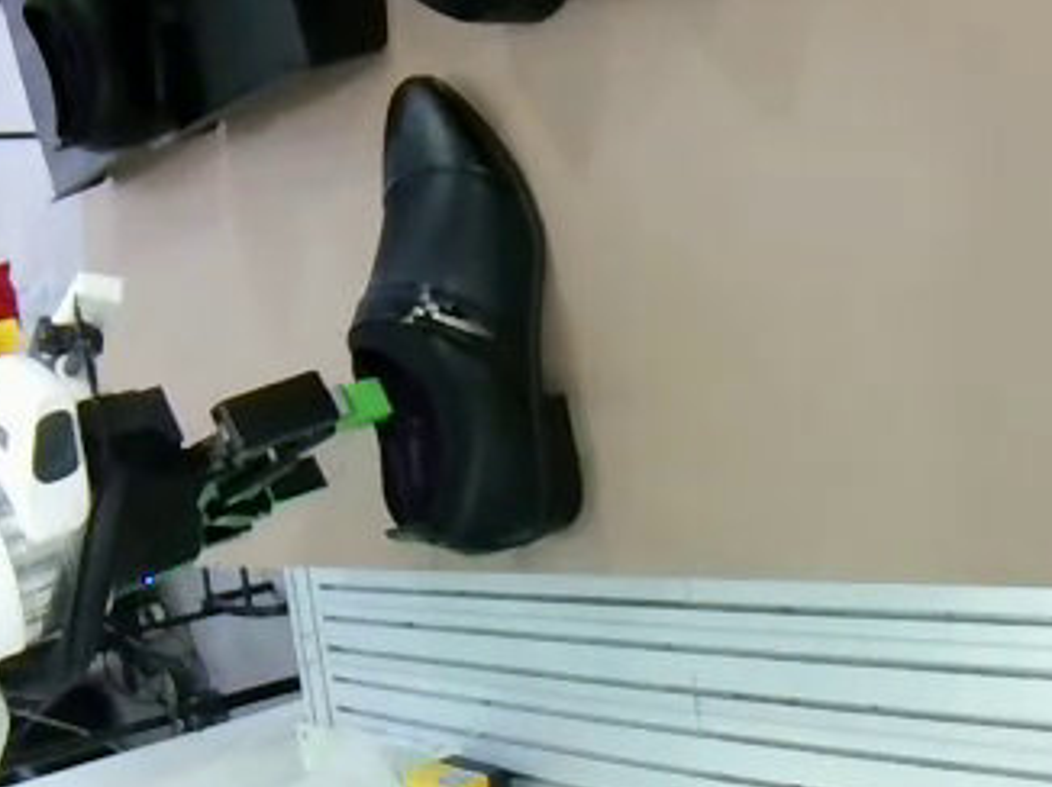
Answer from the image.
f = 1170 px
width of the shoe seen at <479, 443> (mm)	99
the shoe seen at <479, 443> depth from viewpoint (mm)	581
